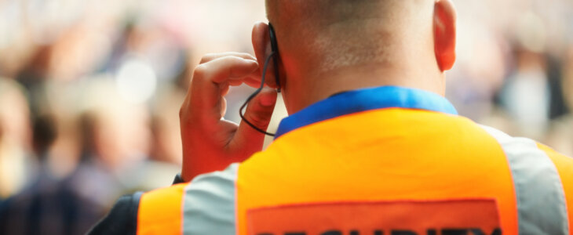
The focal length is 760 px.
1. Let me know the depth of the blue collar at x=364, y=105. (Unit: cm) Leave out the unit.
64.3
